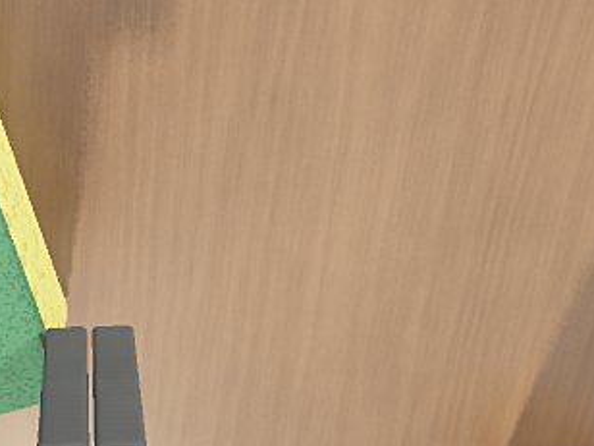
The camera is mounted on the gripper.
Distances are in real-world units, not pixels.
distance from pixel (440,240) to pixel (267,74) is roughly 7 cm
From the lens, pixel (267,74) is about 21 cm away.
The 3D distance between pixel (540,340) and pixel (70,118) comes to 15 cm.
Between pixel (70,118) and pixel (382,387), the greater distance from the camera belongs to pixel (382,387).
In the real scene, pixel (371,367) and pixel (68,300) are separated by 9 cm, point to point.
The picture puts pixel (371,367) at a depth of 25 cm.
The z-distance from the camera to pixel (440,240) is 24 cm.
Pixel (540,340) lies at roughly 26 cm from the camera.
